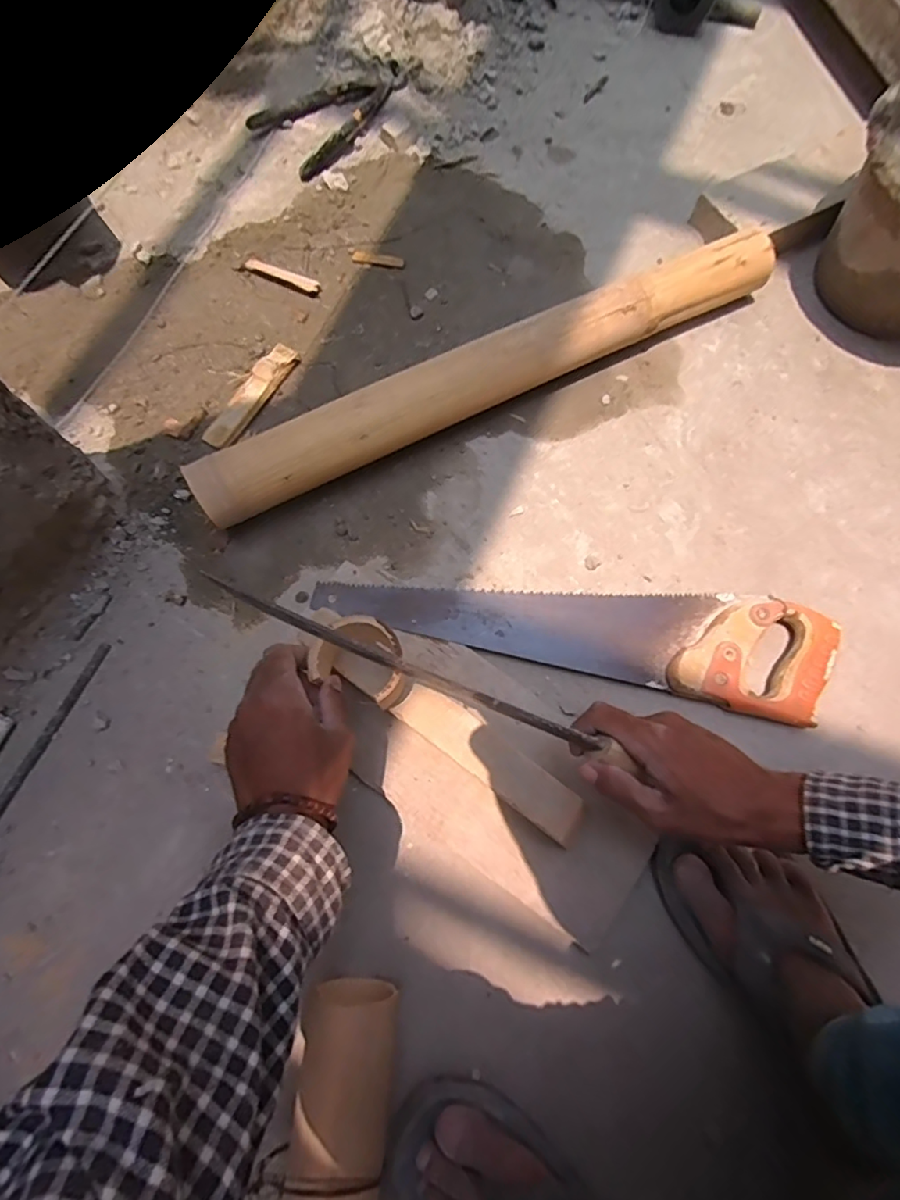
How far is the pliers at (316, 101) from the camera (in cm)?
73.6
